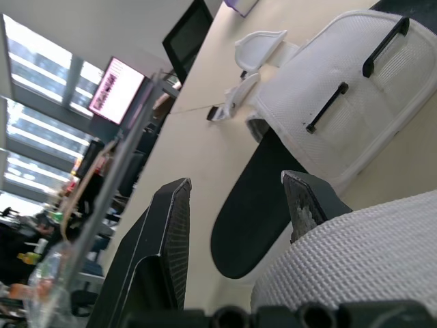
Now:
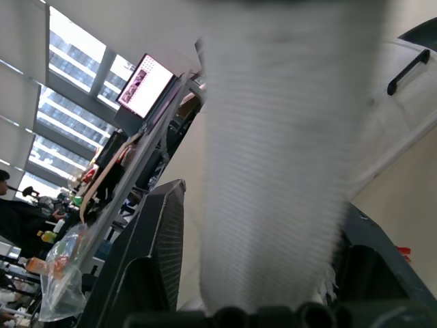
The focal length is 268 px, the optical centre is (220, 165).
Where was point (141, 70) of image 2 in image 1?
[110, 75]
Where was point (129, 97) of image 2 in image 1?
[100, 104]
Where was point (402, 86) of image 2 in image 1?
[380, 65]
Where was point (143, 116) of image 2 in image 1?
[117, 122]
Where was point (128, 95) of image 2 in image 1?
[99, 102]
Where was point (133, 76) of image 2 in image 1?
[102, 81]
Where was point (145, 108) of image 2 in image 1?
[118, 113]
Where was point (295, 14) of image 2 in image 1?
out of view
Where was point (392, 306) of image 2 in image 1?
on the gripper
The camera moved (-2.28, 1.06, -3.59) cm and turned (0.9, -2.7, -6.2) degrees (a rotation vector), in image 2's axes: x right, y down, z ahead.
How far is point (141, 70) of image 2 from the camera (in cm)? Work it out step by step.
Match in image 1: (110, 75)
Lens distortion: small
Corrected for the turn = (110, 75) rotated by (-0.9, 2.7, 6.2) degrees = (135, 71)
Parallax in x = 135 − 141 = -6 px, too small to triangulate
Depth by eye ≈ 133.7 cm
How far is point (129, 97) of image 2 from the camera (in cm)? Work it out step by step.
Match in image 1: (100, 104)
Lens distortion: small
Corrected for the turn = (100, 104) rotated by (-0.9, 2.7, 6.2) degrees = (122, 98)
Parallax in x = 122 − 129 = -7 px, too small to triangulate
Depth by eye ≈ 138.5 cm
